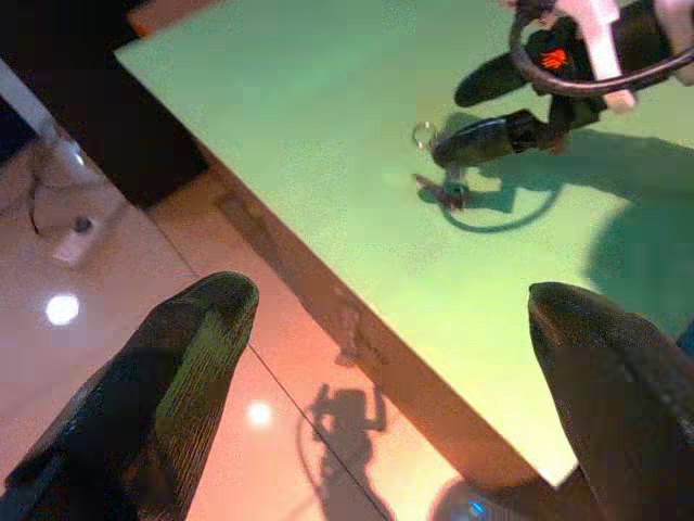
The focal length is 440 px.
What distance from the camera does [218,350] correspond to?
0.266 ft

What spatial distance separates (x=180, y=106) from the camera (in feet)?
1.467

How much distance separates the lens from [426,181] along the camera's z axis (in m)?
0.370

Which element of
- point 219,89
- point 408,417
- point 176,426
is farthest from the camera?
point 408,417

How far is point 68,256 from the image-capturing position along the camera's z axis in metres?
0.945

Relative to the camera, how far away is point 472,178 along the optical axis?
369 millimetres

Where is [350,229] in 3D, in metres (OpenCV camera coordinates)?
(-0.002, -0.028, 0.351)

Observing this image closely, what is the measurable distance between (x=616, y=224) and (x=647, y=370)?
0.320 m

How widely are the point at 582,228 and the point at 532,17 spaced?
0.575 feet

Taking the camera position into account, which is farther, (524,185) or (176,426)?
(524,185)

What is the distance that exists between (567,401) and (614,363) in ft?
0.064

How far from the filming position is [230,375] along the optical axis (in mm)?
92

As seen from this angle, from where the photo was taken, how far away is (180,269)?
936mm

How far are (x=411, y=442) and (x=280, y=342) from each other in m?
0.299

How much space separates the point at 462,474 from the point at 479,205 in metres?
0.528

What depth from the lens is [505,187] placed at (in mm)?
362

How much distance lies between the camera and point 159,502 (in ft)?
0.210

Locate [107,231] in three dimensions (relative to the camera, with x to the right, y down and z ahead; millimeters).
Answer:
(-563, -76, 1002)

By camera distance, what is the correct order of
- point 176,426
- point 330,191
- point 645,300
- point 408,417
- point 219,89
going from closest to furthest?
point 176,426 → point 645,300 → point 330,191 → point 219,89 → point 408,417

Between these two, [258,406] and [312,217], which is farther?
[258,406]

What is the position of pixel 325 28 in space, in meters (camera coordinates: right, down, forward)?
(-0.032, -0.277, 0.512)

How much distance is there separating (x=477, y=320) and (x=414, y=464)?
0.512m

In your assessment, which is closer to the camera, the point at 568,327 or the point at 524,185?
the point at 568,327
